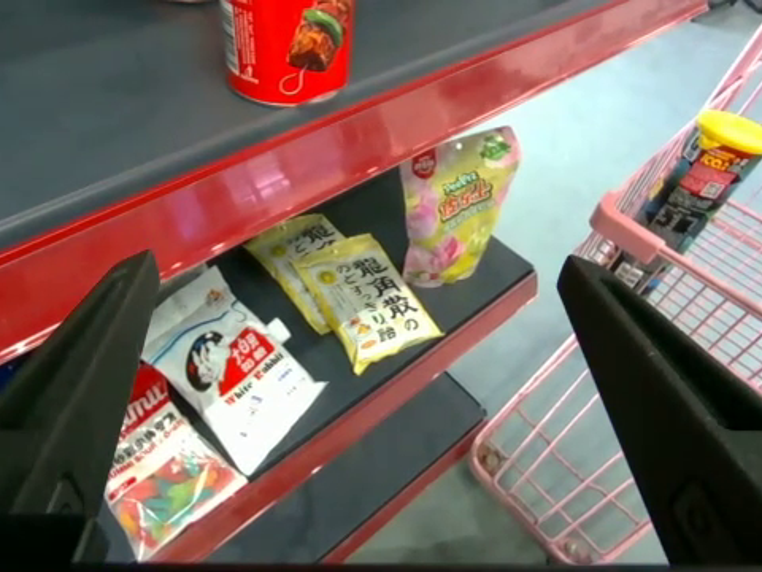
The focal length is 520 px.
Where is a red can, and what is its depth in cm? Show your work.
Position in the image: (286, 34)
Opposite edges: (226, 53), (350, 53)
Size in pixels = 350 - 226 = 124 px
Real size ≈ 6.2 cm
Depth = focal length · real size / size in pixels = 520 · 6.2 / 124 = 26.0 cm
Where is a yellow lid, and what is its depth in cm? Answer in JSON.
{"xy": [731, 129], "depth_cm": 49.6}
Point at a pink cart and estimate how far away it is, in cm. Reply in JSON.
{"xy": [565, 469], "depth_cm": 109.2}
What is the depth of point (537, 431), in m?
1.03
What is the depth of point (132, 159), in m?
0.23
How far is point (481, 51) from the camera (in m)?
0.32
